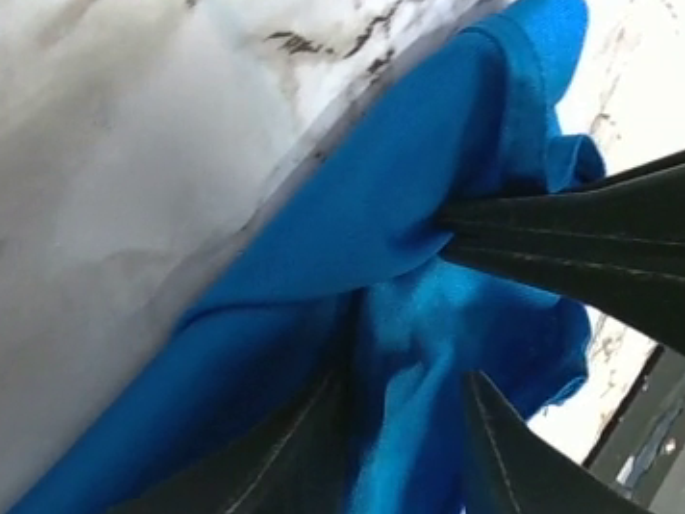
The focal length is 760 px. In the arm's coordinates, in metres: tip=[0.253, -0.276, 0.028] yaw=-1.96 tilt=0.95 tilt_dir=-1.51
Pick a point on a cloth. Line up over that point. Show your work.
Cloth: pixel (466, 128)
Spot straight below the gripper: (378, 381)
Error right in the picture ≈ 0.023 m
Error up in the picture ≈ 0.047 m
Picture right, in the arm's axes = (cos(yaw), sin(yaw)) = (cos(-1.96), sin(-1.96)) = (-0.379, -0.925)
Picture up, in the arm's axes = (-sin(yaw), cos(yaw)) = (0.925, -0.379)
Move = error right × picture right + error up × picture up = 0.023 × (-0.379, -0.925) + 0.047 × (0.925, -0.379) = (0.035, -0.039) m
New position = tip + move = (0.253, -0.276) + (0.035, -0.039) = (0.288, -0.315) m
Length of the move = √(0.035² + (-0.039)²) = 0.052 m
Lined up before moving (within 0.02 m)? 0.052 ≥ 0.02, so no
